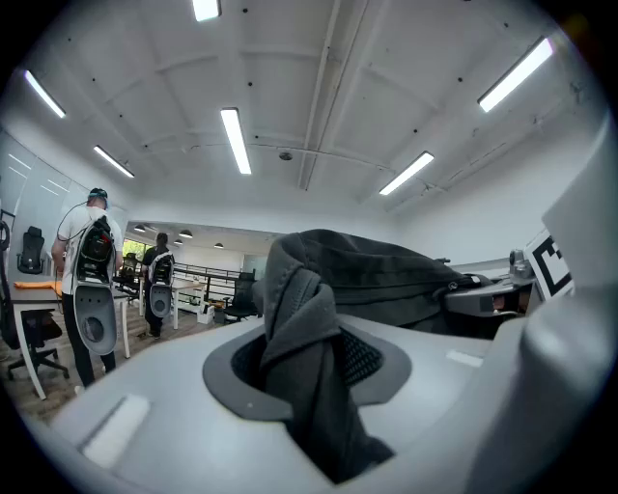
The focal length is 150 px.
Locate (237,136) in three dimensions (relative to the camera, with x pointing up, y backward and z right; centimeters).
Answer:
(138.9, -150.5, -88.5)

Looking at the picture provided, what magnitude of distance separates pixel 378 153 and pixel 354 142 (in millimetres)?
556

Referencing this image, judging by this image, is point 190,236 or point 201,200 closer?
point 201,200

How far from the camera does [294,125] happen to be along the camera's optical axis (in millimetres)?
2110

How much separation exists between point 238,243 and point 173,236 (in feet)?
10.380

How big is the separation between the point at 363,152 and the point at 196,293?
5.036 meters

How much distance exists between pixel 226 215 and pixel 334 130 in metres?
2.940

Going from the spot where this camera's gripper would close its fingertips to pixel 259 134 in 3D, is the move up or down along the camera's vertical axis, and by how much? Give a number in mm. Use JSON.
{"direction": "up", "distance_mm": 2152}

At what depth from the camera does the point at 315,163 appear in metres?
2.796

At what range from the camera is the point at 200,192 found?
10.569ft

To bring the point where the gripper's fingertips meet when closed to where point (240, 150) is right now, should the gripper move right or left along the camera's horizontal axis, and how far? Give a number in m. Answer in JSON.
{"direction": "left", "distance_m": 0.931}

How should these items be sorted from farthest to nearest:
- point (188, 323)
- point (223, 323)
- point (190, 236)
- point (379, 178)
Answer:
point (190, 236) > point (379, 178) > point (223, 323) > point (188, 323)

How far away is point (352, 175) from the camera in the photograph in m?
3.166

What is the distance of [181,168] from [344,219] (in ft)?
15.872

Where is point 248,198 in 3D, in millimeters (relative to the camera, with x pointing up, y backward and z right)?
(1175, -3429, -1450)

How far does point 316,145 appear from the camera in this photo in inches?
96.93

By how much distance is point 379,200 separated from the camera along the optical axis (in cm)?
398.9

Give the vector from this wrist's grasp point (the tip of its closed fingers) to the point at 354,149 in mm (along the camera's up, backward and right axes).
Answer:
(1914, -2339, 928)

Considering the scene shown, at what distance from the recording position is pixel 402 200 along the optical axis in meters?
3.434

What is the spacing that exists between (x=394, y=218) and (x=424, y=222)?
1.033 meters

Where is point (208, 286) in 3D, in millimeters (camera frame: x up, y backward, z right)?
(-955, -2936, -2272)

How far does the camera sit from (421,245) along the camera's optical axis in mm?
3140

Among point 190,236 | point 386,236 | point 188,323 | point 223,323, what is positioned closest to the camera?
point 188,323

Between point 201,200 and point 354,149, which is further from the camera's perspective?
point 201,200

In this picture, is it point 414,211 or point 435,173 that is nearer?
point 435,173

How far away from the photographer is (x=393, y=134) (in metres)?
1.954

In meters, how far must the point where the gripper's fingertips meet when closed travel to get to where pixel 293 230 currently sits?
3.399
